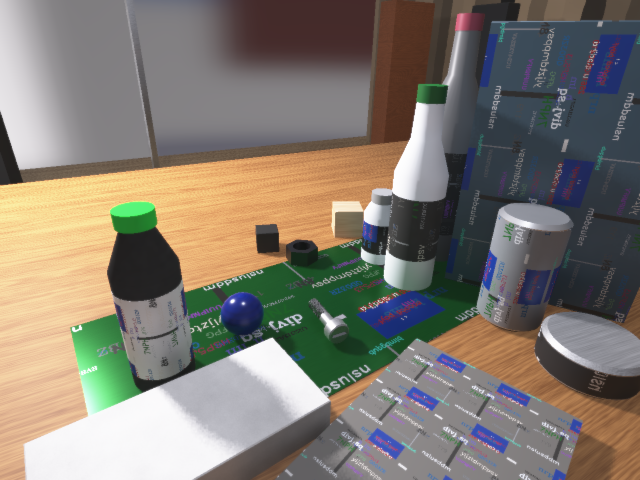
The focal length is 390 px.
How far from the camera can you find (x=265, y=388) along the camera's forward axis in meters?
0.296

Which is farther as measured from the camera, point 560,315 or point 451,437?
point 560,315

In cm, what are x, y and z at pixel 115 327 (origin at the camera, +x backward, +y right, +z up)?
(-40.7, -21.1, -9.0)

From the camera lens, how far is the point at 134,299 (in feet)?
0.949

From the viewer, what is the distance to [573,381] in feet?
1.106

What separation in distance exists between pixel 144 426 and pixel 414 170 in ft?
1.098

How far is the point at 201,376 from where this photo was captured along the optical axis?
1.004ft

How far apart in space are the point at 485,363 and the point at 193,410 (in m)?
0.262

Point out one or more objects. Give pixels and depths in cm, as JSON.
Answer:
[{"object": "bottle", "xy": [376, 227], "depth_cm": 51.3}, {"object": "ball", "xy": [242, 313], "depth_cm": 37.6}, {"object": "nut", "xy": [301, 255], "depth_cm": 52.1}, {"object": "can", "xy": [590, 355], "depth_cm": 33.3}]

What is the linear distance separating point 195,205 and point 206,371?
1.531 ft

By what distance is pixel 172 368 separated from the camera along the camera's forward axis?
326 mm

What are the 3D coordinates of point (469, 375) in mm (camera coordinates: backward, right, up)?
(-337, 128, -116)

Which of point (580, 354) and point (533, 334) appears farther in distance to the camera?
point (533, 334)

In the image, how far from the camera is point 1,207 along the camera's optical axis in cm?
69.7

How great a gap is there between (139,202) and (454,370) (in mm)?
293

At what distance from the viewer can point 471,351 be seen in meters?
0.386

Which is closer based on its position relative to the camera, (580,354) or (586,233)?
(580,354)

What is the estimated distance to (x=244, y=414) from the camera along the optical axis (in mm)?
275
